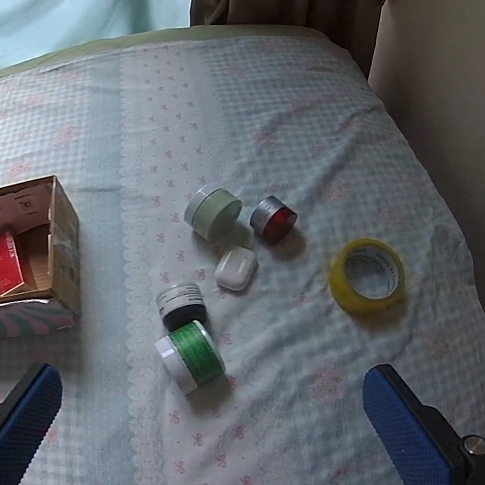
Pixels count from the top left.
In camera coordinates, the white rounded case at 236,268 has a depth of 18.0 inches.
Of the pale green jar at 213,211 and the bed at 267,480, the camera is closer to the bed.
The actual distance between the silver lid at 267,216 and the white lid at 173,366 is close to 8.8 inches.
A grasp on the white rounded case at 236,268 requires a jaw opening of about 1.8 inches.
